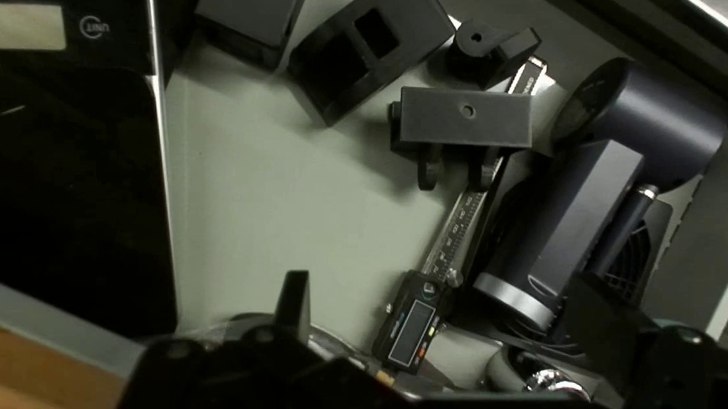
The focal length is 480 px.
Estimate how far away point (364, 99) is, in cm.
26.4
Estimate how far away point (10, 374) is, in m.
0.15
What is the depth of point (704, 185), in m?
0.33
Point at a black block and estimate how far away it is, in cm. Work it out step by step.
Location: (389, 29)
Endpoints: (343, 8), (394, 79)
Span in pixels = √((394 - 343)² + (79 - 8)²) = 87 px
Real span ≈ 4.5 cm
Depth = focal length × real span / span in pixels = 480 × 4.5 / 87 = 24.8 cm
